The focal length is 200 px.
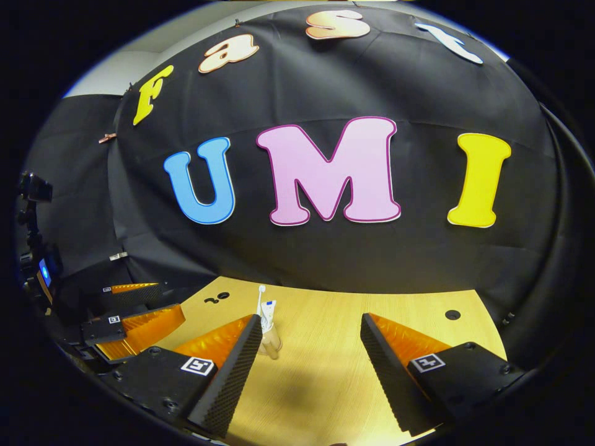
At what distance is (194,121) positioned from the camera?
52.2 centimetres

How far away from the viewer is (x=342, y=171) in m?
0.474

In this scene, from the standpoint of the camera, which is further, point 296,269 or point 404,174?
point 296,269

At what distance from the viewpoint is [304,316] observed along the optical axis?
0.576 meters

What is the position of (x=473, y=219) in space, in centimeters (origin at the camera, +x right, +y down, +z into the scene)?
(49.7, -1.6, 39.8)

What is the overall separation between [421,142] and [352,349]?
620 millimetres

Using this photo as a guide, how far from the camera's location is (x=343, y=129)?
1.417ft

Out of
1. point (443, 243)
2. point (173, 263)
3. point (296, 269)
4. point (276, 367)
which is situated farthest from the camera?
point (173, 263)

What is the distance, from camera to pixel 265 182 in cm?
54.3

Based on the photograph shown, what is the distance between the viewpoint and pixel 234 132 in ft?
1.655

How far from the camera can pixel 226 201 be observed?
0.600 meters

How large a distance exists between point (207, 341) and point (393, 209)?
0.503 meters

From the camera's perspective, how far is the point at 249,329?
111 mm

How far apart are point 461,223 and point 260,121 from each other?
2.127 ft

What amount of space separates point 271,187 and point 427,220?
1.451 feet

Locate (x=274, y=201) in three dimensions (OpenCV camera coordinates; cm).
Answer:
(-6.4, -7.1, 55.9)

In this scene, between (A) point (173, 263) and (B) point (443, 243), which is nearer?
(B) point (443, 243)

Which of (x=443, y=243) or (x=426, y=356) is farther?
(x=443, y=243)

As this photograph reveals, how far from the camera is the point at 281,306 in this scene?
0.646 metres

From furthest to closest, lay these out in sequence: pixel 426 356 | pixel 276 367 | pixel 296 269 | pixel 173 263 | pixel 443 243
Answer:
pixel 173 263
pixel 296 269
pixel 443 243
pixel 276 367
pixel 426 356

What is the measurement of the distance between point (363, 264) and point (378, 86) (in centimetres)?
58.6

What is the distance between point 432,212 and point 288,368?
1.920 ft

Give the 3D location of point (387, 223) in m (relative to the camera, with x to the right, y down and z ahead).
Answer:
(0.241, 0.000, 0.494)
